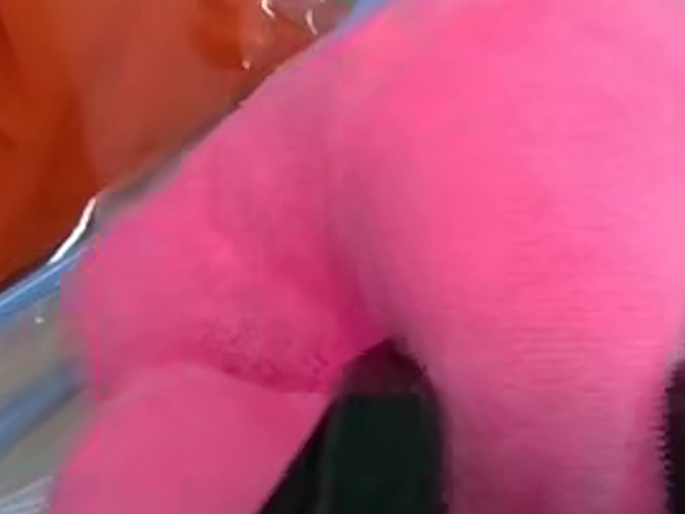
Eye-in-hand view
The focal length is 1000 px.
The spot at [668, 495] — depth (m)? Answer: 0.072 m
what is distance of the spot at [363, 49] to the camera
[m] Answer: 0.101 m
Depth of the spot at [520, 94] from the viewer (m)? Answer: 0.083 m
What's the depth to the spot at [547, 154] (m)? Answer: 0.079 m
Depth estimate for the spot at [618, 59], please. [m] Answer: 0.088 m
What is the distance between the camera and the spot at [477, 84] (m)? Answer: 0.085 m
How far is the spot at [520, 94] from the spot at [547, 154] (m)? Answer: 0.007 m
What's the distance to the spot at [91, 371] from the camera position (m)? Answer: 0.124 m
